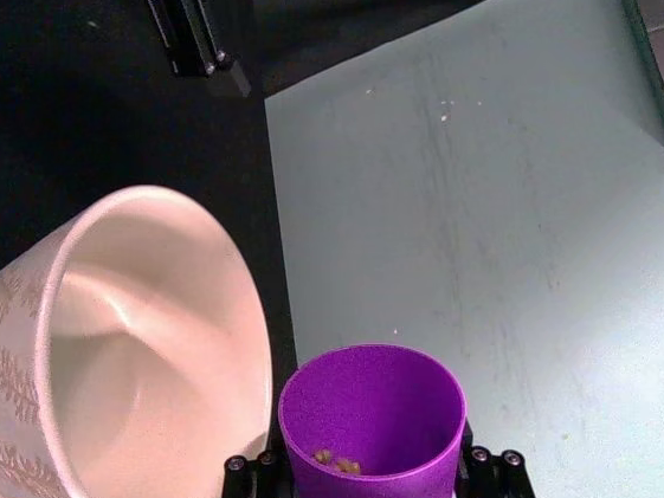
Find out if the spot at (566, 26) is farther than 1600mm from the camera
No.
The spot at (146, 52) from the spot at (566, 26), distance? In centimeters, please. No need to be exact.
67cm.
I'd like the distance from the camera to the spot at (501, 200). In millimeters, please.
711mm.
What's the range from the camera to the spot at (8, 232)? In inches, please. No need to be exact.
8in.
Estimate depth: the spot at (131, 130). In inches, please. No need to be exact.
12in.
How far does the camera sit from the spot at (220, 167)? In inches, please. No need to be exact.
16in.
